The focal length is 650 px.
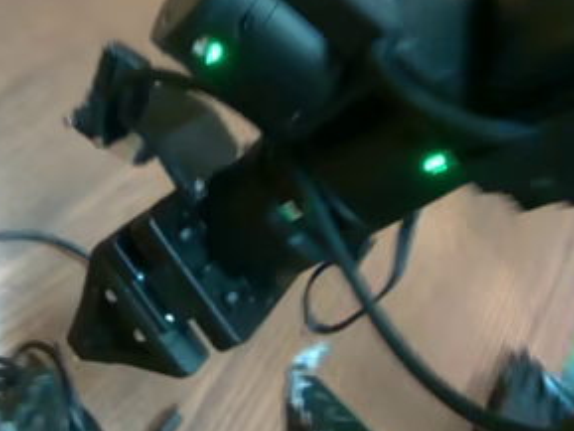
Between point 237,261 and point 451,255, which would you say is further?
point 451,255

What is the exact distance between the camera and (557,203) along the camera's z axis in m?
0.214

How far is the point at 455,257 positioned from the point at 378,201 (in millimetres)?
476

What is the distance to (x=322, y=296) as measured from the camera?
58.4cm

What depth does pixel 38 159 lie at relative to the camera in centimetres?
48.5

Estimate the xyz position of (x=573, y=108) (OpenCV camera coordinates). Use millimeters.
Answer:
(75, -29, 185)

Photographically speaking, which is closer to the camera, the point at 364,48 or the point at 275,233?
the point at 364,48

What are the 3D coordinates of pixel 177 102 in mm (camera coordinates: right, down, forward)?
(-49, -51, 284)

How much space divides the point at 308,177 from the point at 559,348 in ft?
1.872

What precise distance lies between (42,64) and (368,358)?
14.88 inches

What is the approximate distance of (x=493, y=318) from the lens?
69.0cm

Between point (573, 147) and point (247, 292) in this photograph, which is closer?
point (573, 147)

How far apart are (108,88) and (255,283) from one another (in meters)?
0.106

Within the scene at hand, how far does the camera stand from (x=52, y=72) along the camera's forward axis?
0.524 meters

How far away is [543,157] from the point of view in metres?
0.198

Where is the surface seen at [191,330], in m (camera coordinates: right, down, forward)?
(-0.041, 0.049, 0.276)

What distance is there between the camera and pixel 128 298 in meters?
0.265

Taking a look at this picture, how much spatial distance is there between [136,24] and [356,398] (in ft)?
1.279

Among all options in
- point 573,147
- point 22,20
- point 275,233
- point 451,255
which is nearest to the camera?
point 573,147

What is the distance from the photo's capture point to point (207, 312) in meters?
0.261

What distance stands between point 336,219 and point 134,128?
9.6 cm

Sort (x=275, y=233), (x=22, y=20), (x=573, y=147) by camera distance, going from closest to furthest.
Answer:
1. (x=573, y=147)
2. (x=275, y=233)
3. (x=22, y=20)

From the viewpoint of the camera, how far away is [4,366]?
41.3 cm
